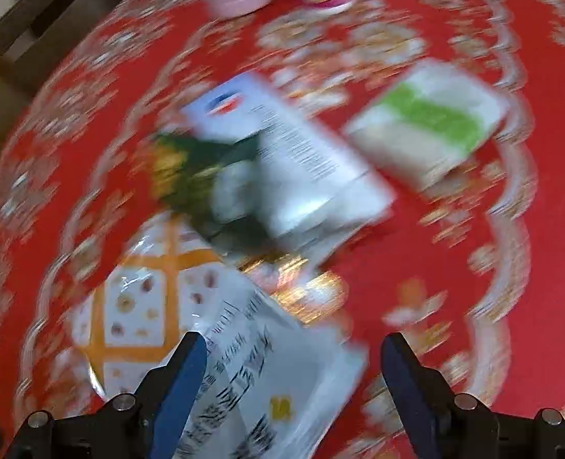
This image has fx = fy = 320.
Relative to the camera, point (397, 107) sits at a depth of 6 in.
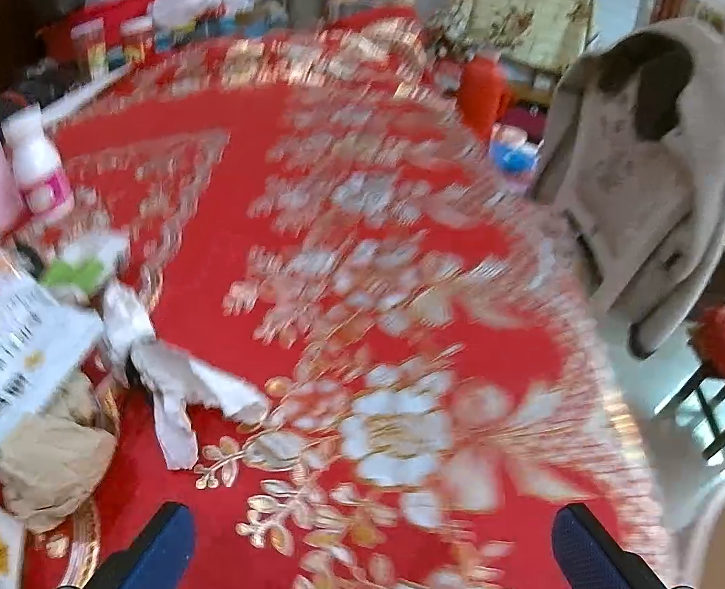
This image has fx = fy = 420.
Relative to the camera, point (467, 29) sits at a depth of 86 in.
